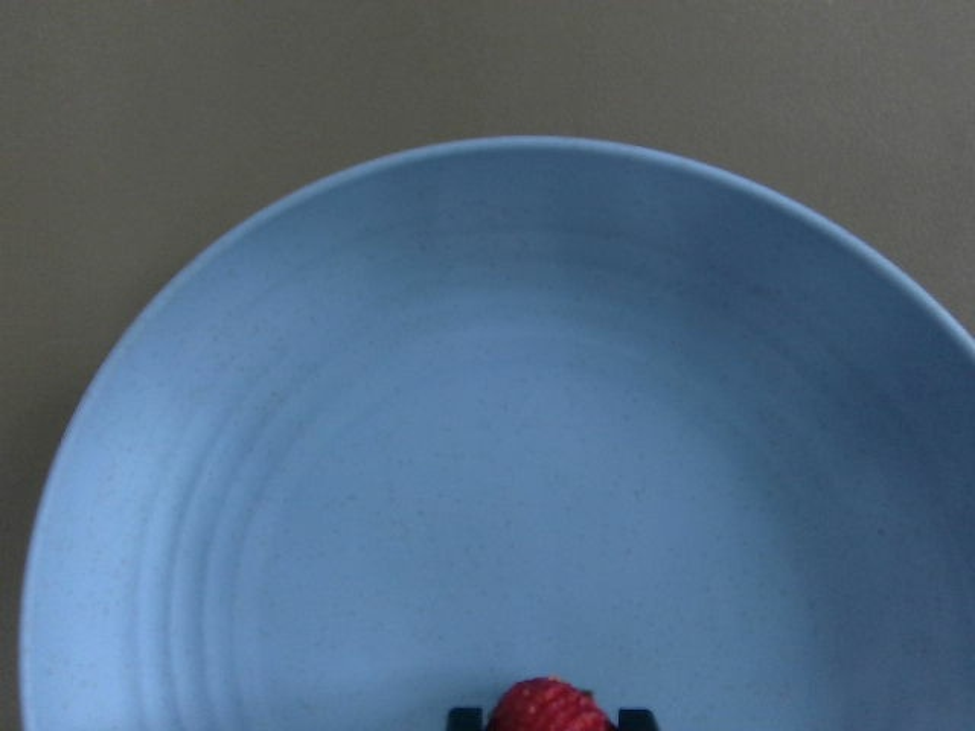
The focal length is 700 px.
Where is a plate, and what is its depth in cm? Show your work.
Position in the image: (498, 411)
Edge pixels: (498, 139), (498, 695)
Apparent span = 695 − 139 = 556 px
Actual span ≈ 12.6 cm
Depth = focal length × actual span / apparent span = 700 × 12.6 / 556 = 15.9 cm
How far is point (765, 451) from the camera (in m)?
0.16
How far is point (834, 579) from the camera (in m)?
0.15
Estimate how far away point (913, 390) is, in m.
0.14
